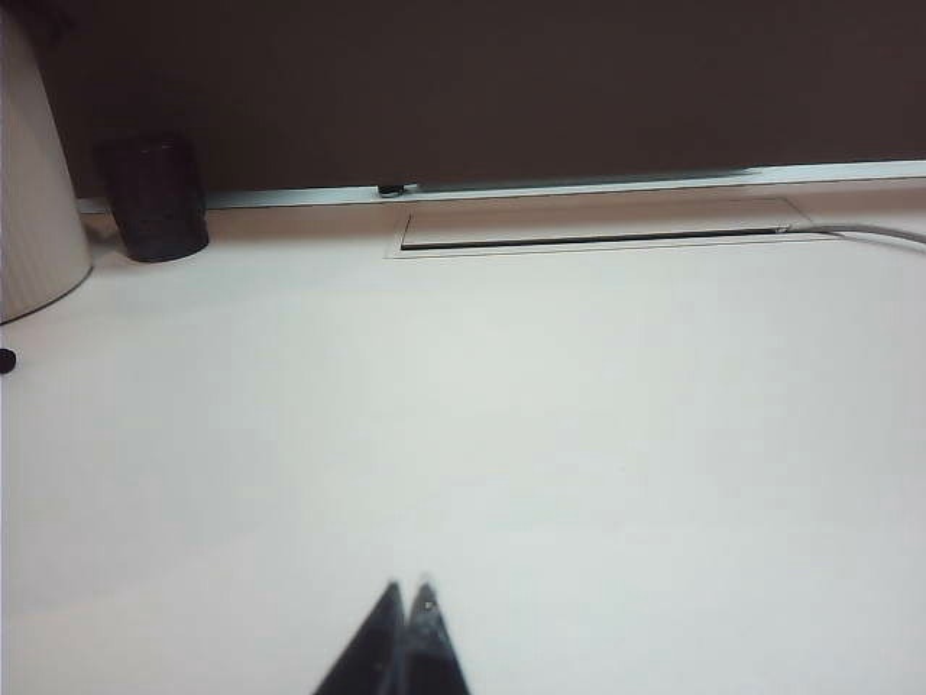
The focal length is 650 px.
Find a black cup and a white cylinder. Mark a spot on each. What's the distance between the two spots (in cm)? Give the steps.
Black cup: at (149, 173), depth ≈ 57.5 cm
White cylinder: at (47, 254), depth ≈ 53.0 cm
Gap across the image ≈ 9.8 cm
Depth gap = 57.5 - 53.0 = 4.5 cm
Total distance = sqrt(gap across the image^2 + depth gap^2) = sqrt(9.8^2 + 4.5^2) = 10.8 cm
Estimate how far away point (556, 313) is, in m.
0.48
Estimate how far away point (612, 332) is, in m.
0.46
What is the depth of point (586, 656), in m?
0.25
